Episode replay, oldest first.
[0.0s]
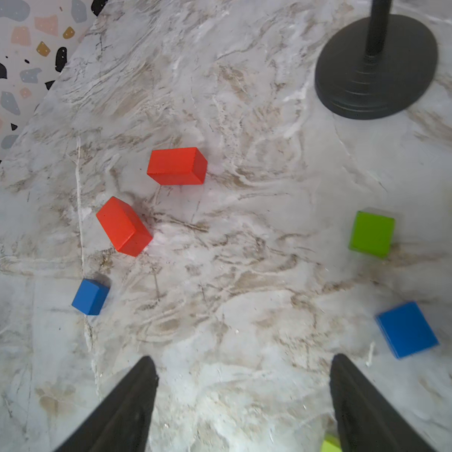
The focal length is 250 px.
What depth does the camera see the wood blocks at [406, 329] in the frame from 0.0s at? 182 millimeters
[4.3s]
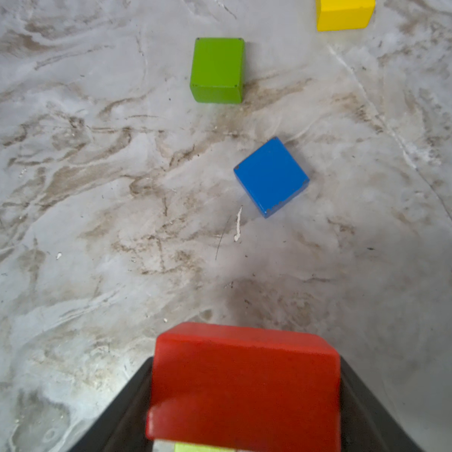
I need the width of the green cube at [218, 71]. 30 millimeters
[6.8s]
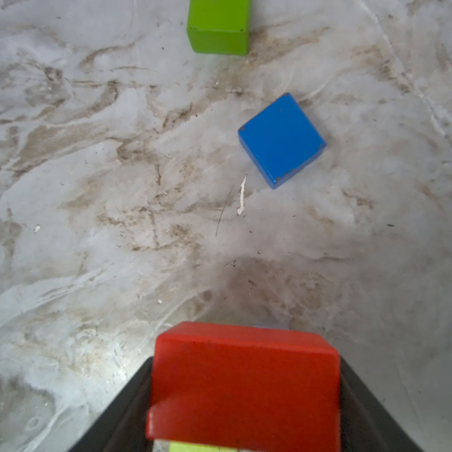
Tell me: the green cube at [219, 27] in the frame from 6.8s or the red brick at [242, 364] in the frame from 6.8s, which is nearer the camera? the red brick
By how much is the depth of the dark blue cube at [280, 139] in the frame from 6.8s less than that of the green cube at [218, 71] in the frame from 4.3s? 30 millimeters
